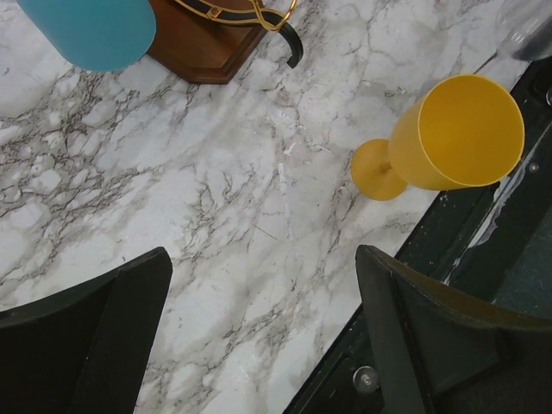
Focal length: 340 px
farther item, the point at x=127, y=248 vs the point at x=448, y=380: point at x=127, y=248
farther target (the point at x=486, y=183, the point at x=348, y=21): point at x=348, y=21
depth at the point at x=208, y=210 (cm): 37.9
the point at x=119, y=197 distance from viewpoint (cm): 36.9
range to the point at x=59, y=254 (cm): 35.8
